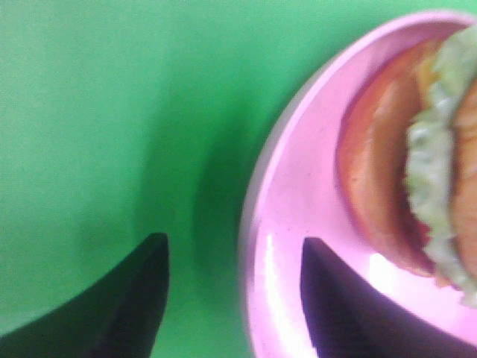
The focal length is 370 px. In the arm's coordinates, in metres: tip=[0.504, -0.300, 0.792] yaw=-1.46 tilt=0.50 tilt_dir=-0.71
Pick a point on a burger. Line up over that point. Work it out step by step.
Burger: at (417, 171)
Spot straight below the gripper: (214, 245)
Error right in the image ≈ 0.063 m
Error up in the image ≈ 0.029 m
Image right, in the arm's axes = (cos(yaw), sin(yaw)) = (cos(-1.46), sin(-1.46)) = (0.111, -0.994)
Image up, in the arm's axes = (-sin(yaw), cos(yaw)) = (0.994, 0.111)
Move = error right × image right + error up × image up = 0.063 × (0.111, -0.994) + 0.029 × (0.994, 0.111) = (0.036, -0.059) m
New position = tip + move = (0.504, -0.300) + (0.036, -0.059) = (0.540, -0.359) m
Distance to move = √(0.036² + (-0.059)²) = 0.069 m
Lined up before the move (within 0.02 m)? 0.069 ≥ 0.02, so no
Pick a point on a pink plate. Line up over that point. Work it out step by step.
Pink plate: at (287, 216)
Spot straight below the gripper: (214, 245)
Error right in the image ≈ 0.027 m
Error up in the image ≈ 0.011 m
Image right, in the arm's axes = (cos(yaw), sin(yaw)) = (cos(-1.46), sin(-1.46)) = (0.111, -0.994)
Image up, in the arm's axes = (-sin(yaw), cos(yaw)) = (0.994, 0.111)
Move = error right × image right + error up × image up = 0.027 × (0.111, -0.994) + 0.011 × (0.994, 0.111) = (0.014, -0.026) m
New position = tip + move = (0.504, -0.300) + (0.014, -0.026) = (0.518, -0.326) m
Distance to move = √(0.014² + (-0.026)²) = 0.030 m
Lined up before the move (within 0.02 m)? 0.030 ≥ 0.02, so no
